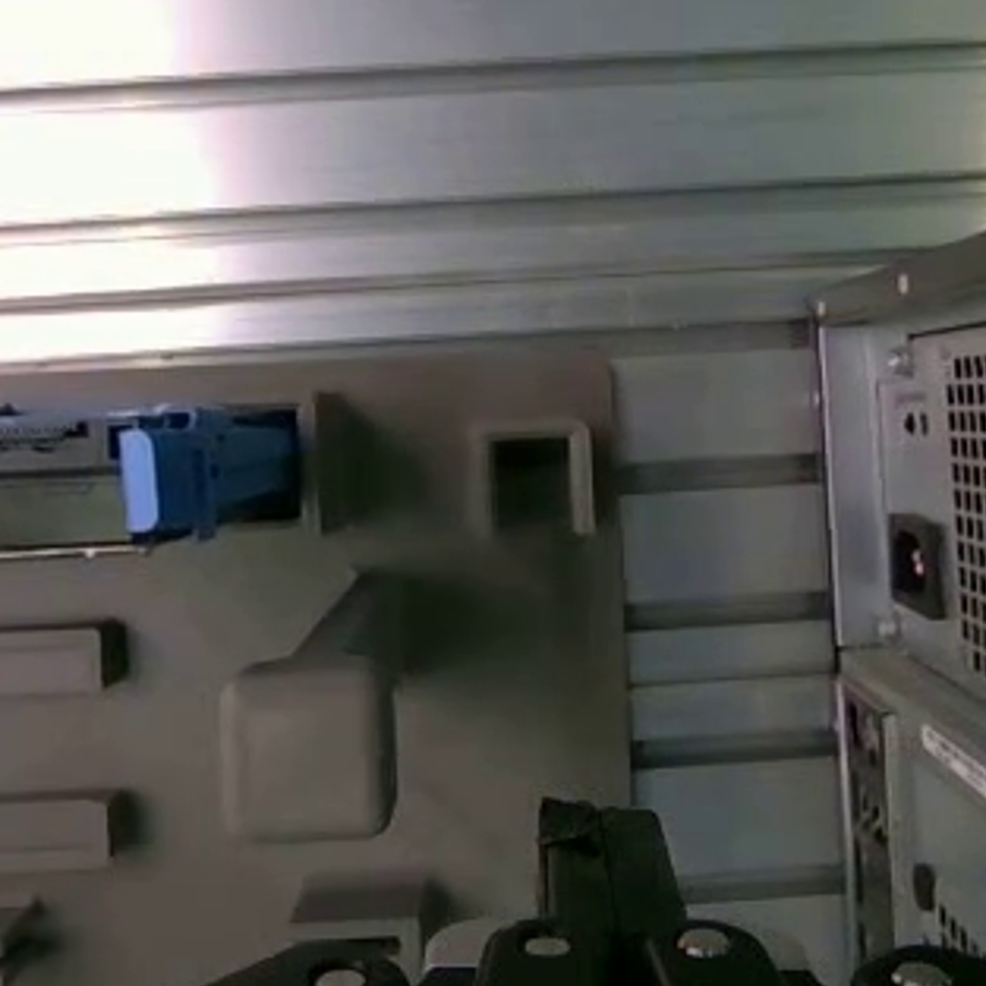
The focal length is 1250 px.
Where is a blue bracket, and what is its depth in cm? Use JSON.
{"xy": [200, 470], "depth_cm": 21.1}
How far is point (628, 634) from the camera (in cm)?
36.0
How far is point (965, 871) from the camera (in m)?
0.260
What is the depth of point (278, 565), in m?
0.353
